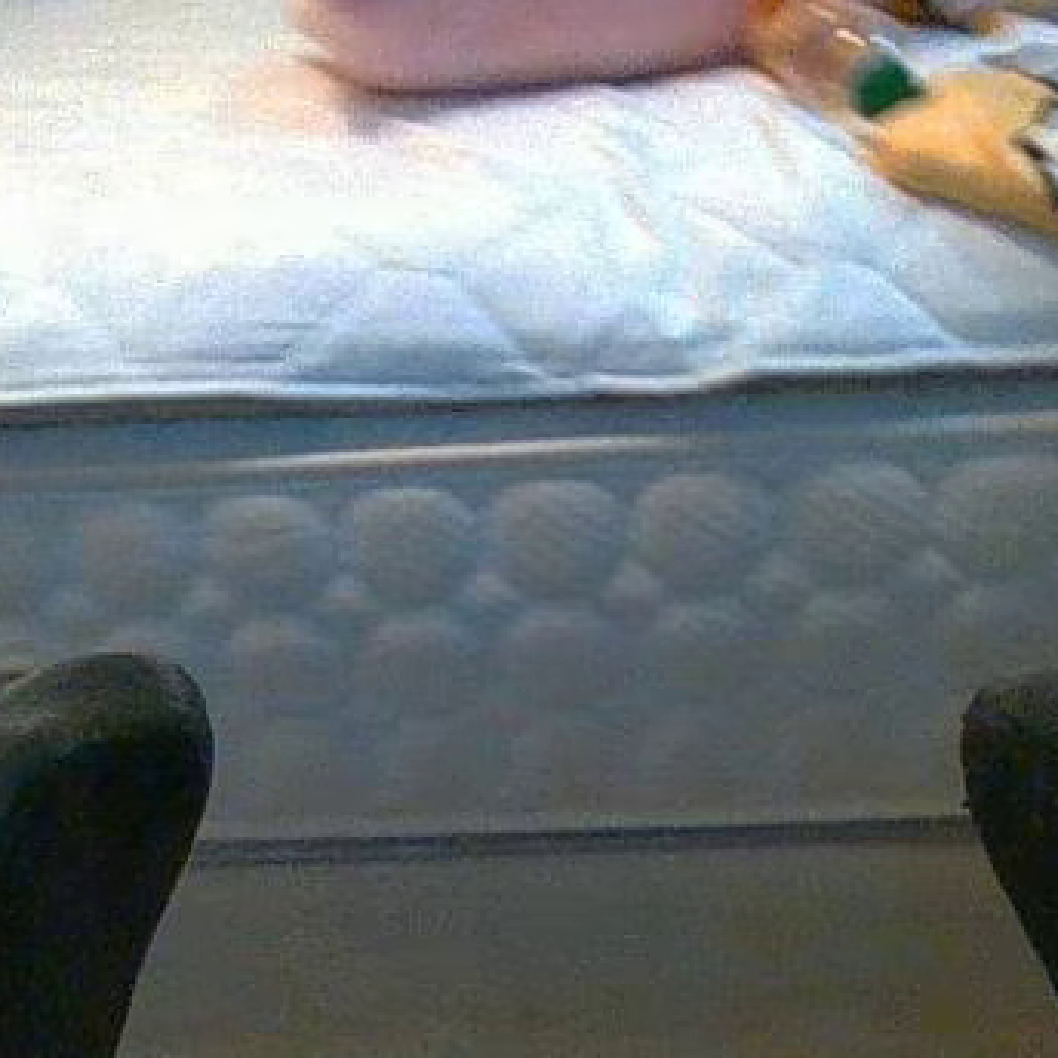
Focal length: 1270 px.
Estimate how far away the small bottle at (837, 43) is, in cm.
60.2
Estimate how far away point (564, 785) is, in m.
0.620
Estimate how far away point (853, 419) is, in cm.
52.6
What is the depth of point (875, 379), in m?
0.519
